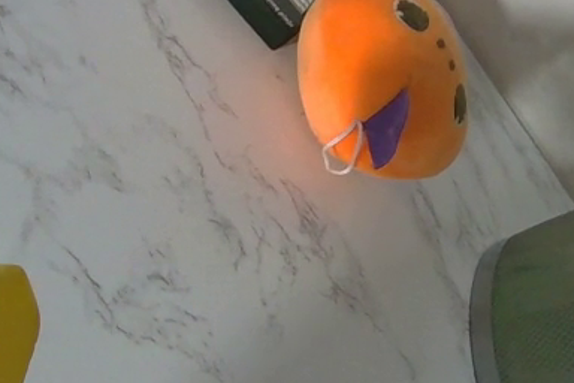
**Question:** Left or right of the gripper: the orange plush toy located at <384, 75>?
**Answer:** right

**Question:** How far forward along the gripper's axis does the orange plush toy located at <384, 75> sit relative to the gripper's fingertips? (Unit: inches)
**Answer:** 7.4 inches

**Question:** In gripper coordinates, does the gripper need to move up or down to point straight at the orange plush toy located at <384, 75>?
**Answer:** down

